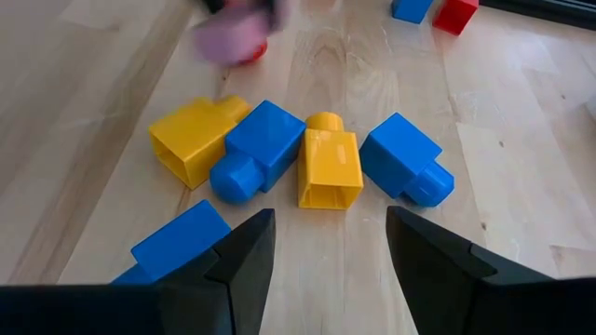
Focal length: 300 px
Query: Which of the two, the small blue brick at (187, 236) or the blue block at (400, 153), is closer to the gripper's fingertips right now?
Result: small blue brick
Query: Could you check whether the yellow block at (189, 133) is right or left of the gripper in this image?
Result: left
Query: Quick one: in the image, is the yellow block at (189, 133) down or up from the small blue brick at (187, 236)?
Result: up
Query: would the gripper's fingertips end up short of the yellow block at (189, 133) after going 0.03 m forward? Reply YES or NO.
Result: YES
